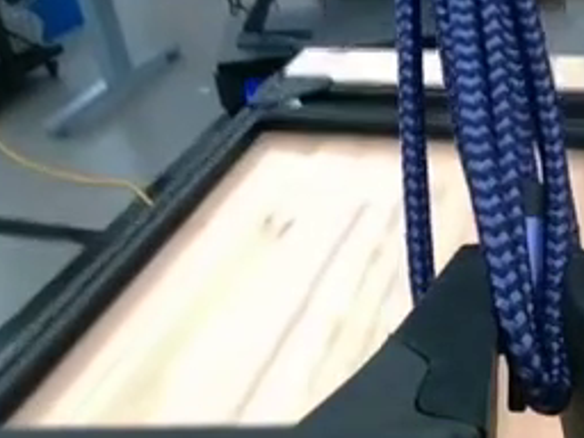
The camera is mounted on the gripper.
### Can you tell if the point at column 14, row 67 is closer to the camera than the point at column 576, row 407?
No.

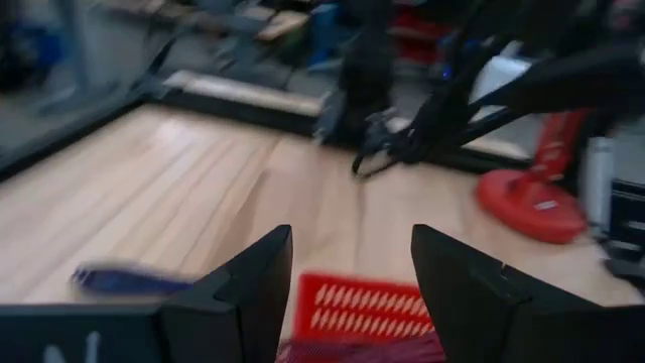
### Can you tell if the point at column 106, row 29 is closer to the camera than the point at column 165, row 81?
No.

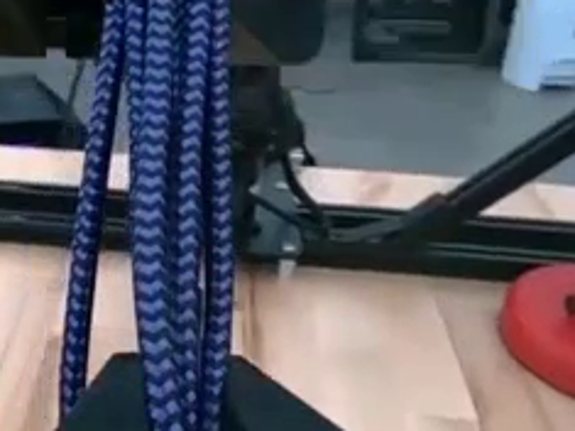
### Can you tell if the point at column 128, row 50 is closer to the camera than the point at column 463, row 251?
Yes.

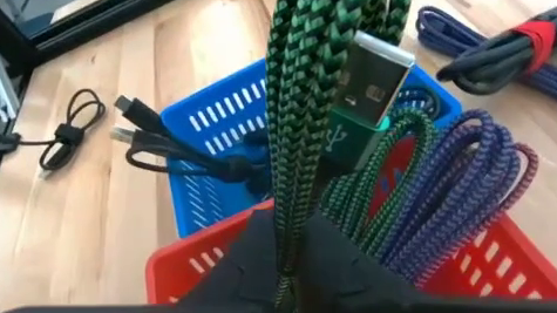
### Can you tell if the point at column 134, row 277 is closer to the camera than the point at column 1, row 106?
Yes.

